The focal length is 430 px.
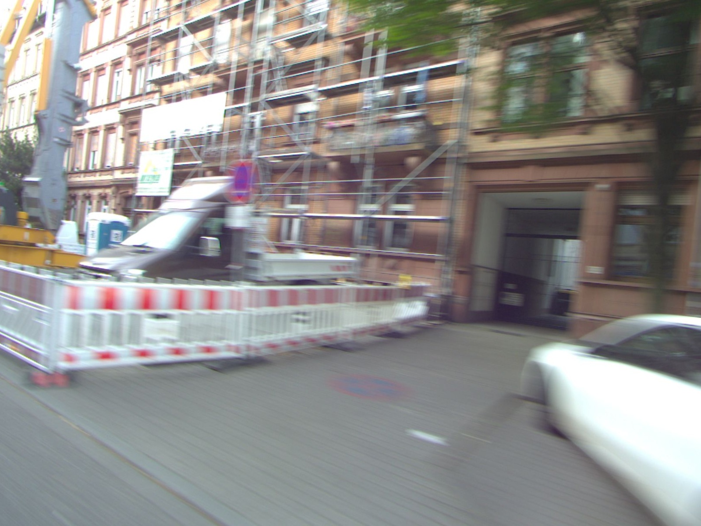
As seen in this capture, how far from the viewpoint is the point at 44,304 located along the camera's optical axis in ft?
14.2

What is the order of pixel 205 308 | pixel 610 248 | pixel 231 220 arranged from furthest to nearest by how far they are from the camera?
pixel 610 248
pixel 231 220
pixel 205 308

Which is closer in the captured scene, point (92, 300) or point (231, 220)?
point (92, 300)

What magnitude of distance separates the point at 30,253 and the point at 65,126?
397 centimetres

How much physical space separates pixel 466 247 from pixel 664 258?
5.67 meters

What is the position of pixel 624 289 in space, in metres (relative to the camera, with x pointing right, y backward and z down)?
(6.26, -10.16, 0.58)

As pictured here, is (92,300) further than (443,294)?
No

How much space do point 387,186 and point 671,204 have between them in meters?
8.02

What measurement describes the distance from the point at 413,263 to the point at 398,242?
6.71 metres

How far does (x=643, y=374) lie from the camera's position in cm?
317

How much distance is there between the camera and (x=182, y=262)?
7216 millimetres

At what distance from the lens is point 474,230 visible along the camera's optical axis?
40.5 feet

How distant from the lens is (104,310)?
4.67 meters

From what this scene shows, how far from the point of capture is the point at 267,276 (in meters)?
8.76

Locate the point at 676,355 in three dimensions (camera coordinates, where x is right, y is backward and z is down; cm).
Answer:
(219, -298, 60)

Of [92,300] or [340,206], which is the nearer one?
[92,300]

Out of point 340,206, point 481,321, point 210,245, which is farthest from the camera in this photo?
point 340,206

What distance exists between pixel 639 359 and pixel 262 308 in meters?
4.32

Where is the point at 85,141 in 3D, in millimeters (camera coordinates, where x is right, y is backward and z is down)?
(-15940, -25619, -7049)

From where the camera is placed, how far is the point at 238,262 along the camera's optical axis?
26.8 ft

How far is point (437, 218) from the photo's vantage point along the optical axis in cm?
1169

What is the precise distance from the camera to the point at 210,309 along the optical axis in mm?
5469

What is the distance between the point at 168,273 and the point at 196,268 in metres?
0.50
